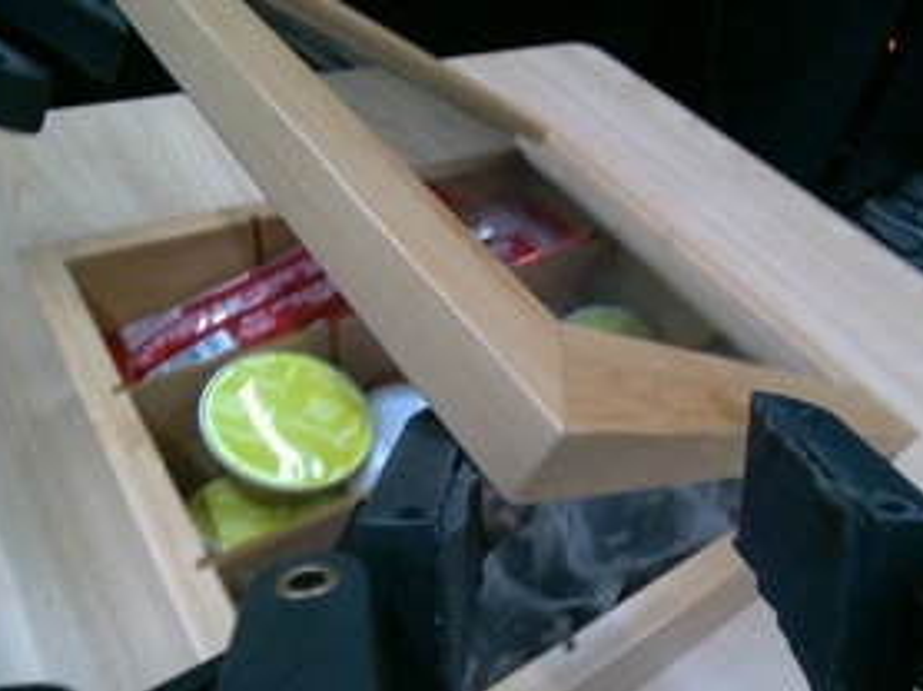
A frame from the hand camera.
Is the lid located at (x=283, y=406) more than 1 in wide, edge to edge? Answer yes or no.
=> yes
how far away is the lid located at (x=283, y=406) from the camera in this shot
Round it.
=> 23 cm
